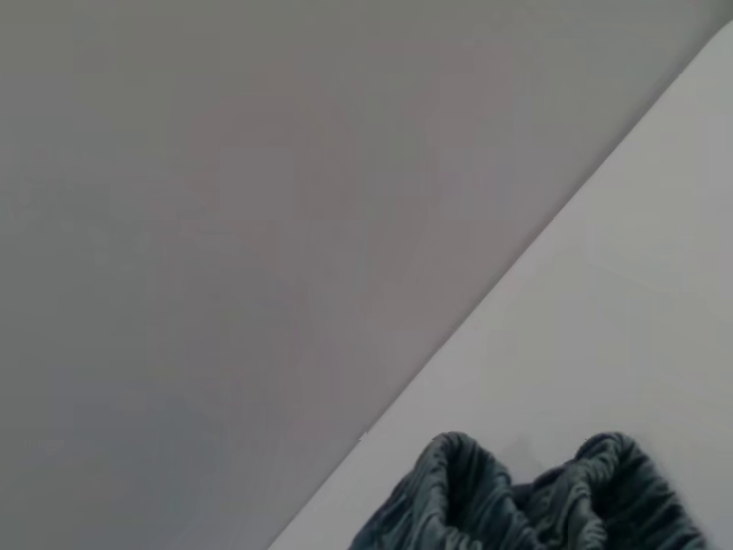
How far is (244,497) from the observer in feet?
1.34

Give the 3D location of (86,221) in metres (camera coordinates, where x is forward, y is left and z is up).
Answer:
(0.311, 0.128, 0.025)

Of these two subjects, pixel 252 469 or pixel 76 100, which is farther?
pixel 252 469

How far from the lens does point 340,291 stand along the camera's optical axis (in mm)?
364

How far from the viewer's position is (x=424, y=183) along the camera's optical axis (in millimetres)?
348

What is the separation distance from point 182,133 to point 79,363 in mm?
127

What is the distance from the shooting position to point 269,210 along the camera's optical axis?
0.33 metres

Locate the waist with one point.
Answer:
[527, 499]

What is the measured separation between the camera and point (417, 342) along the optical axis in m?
0.39

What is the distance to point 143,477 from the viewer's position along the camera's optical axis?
0.38 m

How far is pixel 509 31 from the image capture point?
0.32 meters

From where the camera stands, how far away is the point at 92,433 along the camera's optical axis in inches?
14.30

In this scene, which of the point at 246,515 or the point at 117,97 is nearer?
the point at 117,97

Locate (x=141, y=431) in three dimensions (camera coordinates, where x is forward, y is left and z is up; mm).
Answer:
(370, 123, -82)

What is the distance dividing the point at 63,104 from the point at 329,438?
8.94 inches

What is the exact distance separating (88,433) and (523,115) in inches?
10.82

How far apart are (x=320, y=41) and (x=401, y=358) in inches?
7.05
